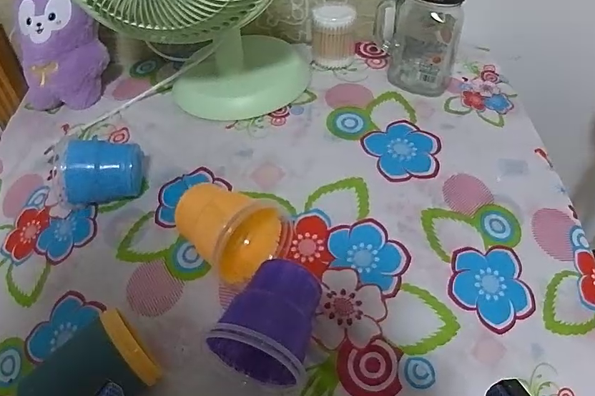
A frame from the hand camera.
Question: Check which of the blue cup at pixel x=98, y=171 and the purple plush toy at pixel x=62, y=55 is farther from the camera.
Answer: I'd go with the purple plush toy.

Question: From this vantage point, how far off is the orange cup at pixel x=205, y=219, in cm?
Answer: Roughly 33.6 cm.

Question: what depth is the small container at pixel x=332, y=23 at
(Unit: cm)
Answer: Around 48.0 cm.

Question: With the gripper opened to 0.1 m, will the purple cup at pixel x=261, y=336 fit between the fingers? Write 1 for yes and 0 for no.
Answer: 1

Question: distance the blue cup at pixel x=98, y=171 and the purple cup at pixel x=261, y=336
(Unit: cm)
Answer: About 24.9 cm.

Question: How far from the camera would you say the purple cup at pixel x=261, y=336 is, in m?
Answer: Maybe 0.267 m.

